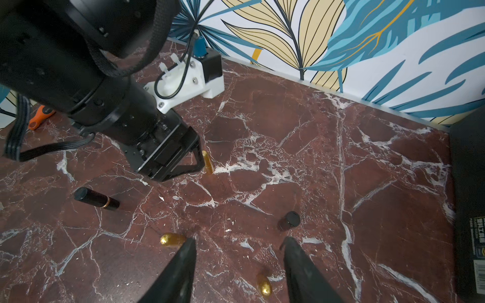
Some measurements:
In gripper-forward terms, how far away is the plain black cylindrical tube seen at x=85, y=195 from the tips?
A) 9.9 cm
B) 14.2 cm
B
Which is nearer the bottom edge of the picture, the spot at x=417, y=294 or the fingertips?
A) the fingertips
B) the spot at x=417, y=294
B
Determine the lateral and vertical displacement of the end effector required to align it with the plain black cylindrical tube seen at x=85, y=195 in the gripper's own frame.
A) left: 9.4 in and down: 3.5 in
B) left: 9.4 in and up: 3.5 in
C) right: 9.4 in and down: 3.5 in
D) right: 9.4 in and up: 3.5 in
A
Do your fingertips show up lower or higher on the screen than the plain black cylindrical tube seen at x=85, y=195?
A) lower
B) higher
A
